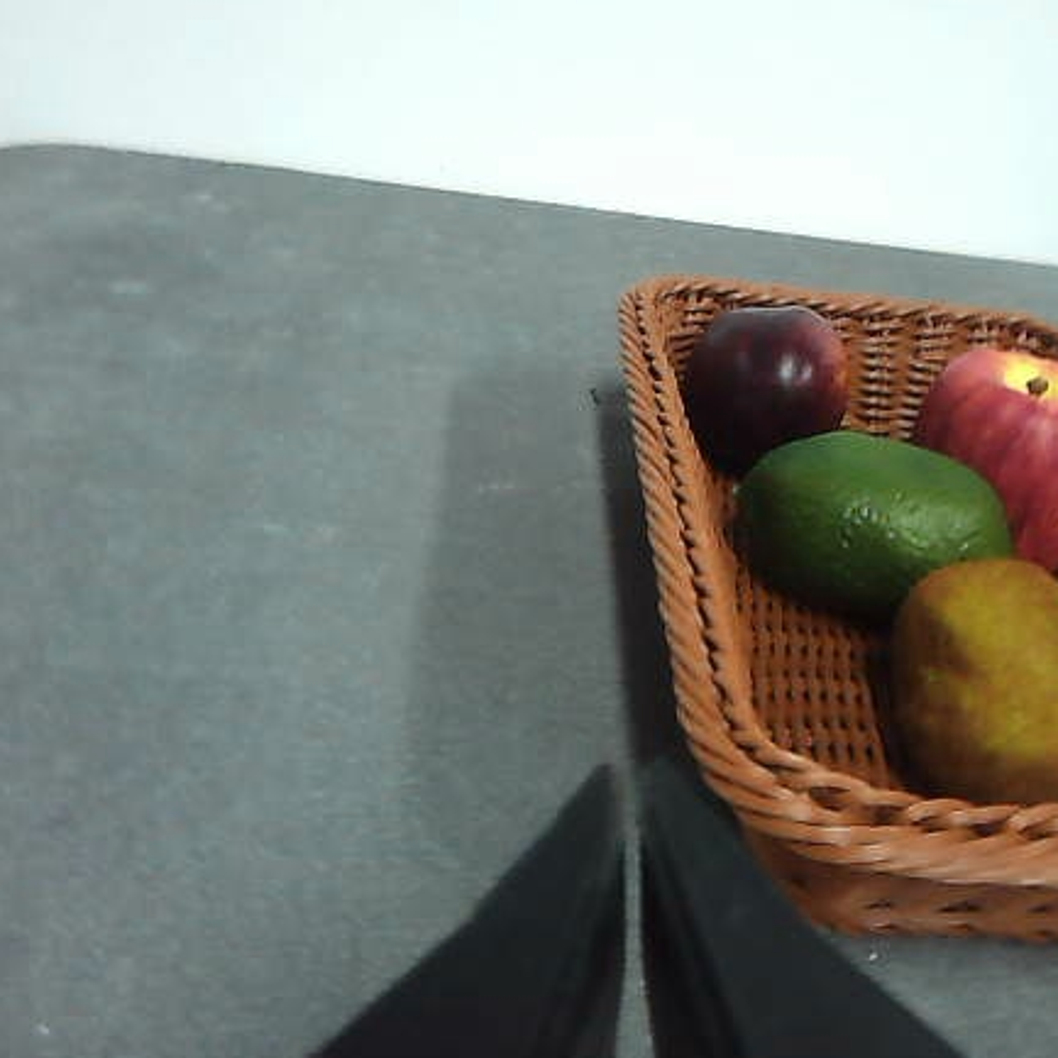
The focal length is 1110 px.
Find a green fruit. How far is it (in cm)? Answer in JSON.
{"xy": [851, 514], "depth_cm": 32.0}
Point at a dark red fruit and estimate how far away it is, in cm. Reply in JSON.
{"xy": [766, 382], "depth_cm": 38.7}
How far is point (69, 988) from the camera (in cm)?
22.0
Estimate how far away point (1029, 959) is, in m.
0.263
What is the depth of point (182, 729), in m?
0.281
